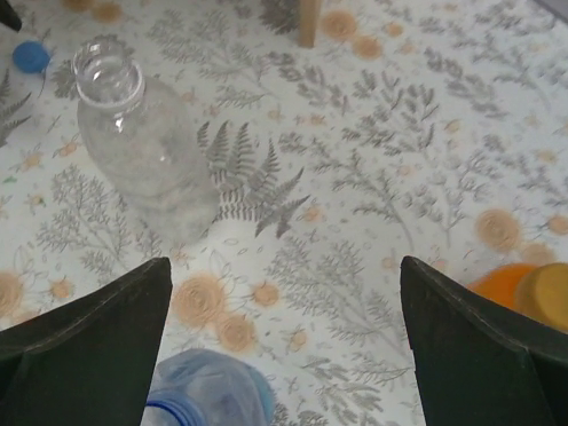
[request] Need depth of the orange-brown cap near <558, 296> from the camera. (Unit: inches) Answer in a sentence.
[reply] The estimated depth of the orange-brown cap near <558, 296> from the camera is 10 inches.
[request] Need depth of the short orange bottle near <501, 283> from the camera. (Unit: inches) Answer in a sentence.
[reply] The estimated depth of the short orange bottle near <501, 283> from the camera is 12 inches.
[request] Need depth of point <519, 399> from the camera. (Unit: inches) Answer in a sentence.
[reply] The estimated depth of point <519, 399> from the camera is 3 inches.
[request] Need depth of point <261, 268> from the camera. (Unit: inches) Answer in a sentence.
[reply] The estimated depth of point <261, 268> from the camera is 15 inches.
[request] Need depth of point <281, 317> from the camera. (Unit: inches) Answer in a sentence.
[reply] The estimated depth of point <281, 317> from the camera is 15 inches.
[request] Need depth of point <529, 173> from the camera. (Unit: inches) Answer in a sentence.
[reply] The estimated depth of point <529, 173> from the camera is 16 inches.
